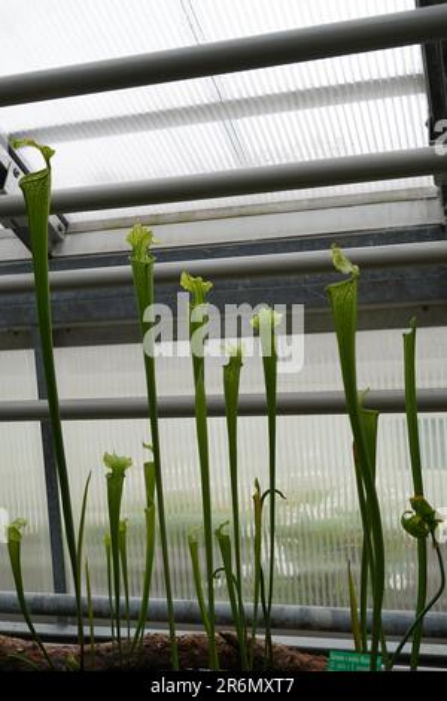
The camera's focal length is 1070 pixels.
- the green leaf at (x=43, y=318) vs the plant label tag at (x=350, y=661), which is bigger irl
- the green leaf
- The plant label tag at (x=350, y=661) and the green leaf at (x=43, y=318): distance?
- around 0.67 m
